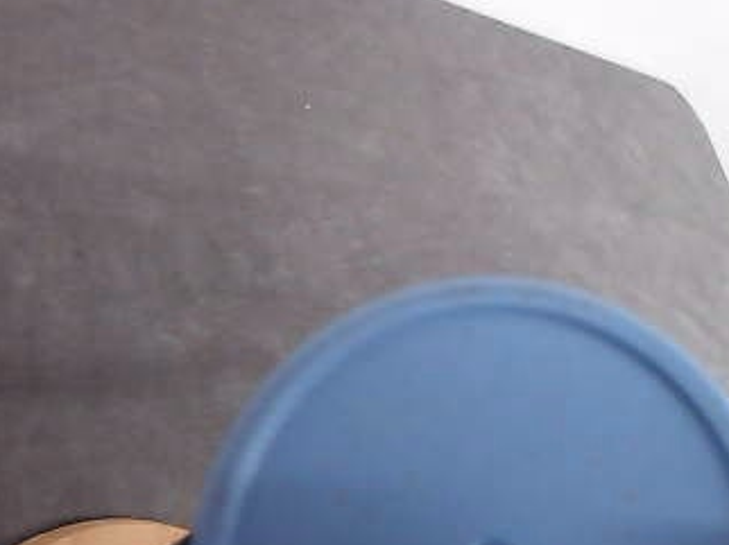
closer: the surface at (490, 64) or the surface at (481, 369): The surface at (481, 369)
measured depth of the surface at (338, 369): 10.4 centimeters
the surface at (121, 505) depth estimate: 39.0 centimeters
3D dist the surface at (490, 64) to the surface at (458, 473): 65.7 centimeters
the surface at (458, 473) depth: 10.0 centimeters
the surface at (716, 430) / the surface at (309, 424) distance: 4.0 centimeters
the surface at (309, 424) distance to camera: 10.3 centimeters
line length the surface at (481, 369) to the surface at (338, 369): 1.4 centimeters
